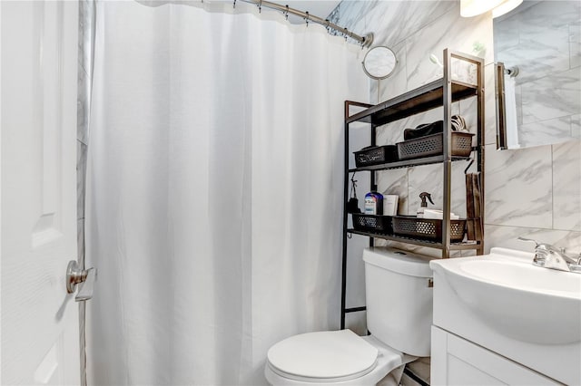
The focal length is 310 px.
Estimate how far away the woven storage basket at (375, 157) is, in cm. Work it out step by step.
Endpoints: (354, 158), (396, 151)
Actual size ~ 20.8 cm
Size in the image = sqrt((396 - 354)**2 + (158 - 151)**2) = 43 px
Distance = focal length * actual size / size in the image = 310 * 20.8 / 43 = 150.0 cm
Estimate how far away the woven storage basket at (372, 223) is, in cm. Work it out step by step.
Endpoints: (352, 221), (392, 225)
Actual size ~ 19.6 cm
Size in the image = sqrt((392 - 352)**2 + (225 - 221)**2) = 40 px
Distance = focal length * actual size / size in the image = 310 * 19.6 / 40 = 151.9 cm
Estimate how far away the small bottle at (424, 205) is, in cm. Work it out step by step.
Endpoints: (426, 191), (422, 217)
Actual size ~ 11.0 cm
Size in the image = sqrt((426 - 422)**2 + (217 - 191)**2) = 26 px
Distance = focal length * actual size / size in the image = 310 * 11.0 / 26 = 131.2 cm
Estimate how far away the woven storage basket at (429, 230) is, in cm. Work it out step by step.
Endpoints: (392, 226), (466, 231)
Actual size ~ 29.0 cm
Size in the image = sqrt((466 - 392)**2 + (231 - 226)**2) = 74 px
Distance = focal length * actual size / size in the image = 310 * 29.0 / 74 = 121.5 cm
